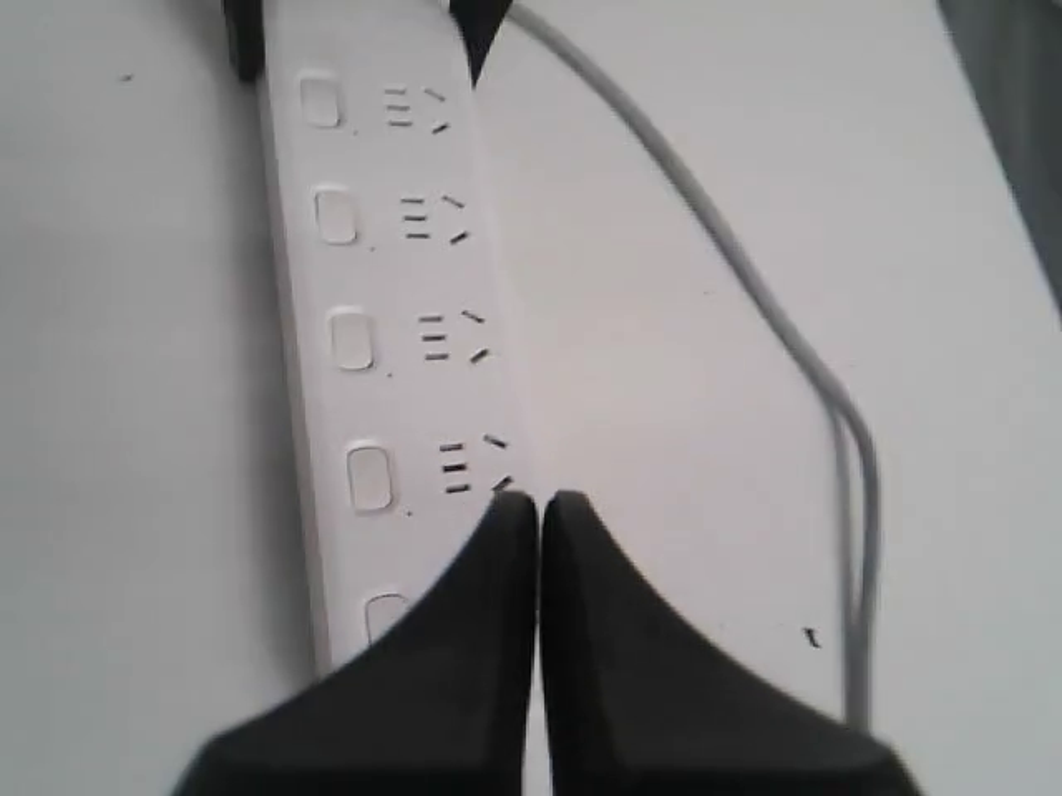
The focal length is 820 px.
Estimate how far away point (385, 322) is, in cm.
25.0
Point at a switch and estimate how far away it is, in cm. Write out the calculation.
Position in the image: (367, 463)
Edges: (366, 446), (373, 510)
Span in pixels = √((373 - 366)² + (510 - 446)²) = 64 px
Real span ≈ 1.8 cm
Depth = focal length × real span / span in pixels = 820 × 1.8 / 64 = 23.1 cm
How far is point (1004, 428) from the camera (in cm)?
38.5
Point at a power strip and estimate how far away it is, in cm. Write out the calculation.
Position in the image: (404, 398)
Edges: (283, 337), (501, 314)
Span in pixels = √((501 - 283)² + (337 - 314)²) = 219 px
Real span ≈ 6.8 cm
Depth = focal length × real span / span in pixels = 820 × 6.8 / 219 = 25.5 cm
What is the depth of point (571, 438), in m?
0.295
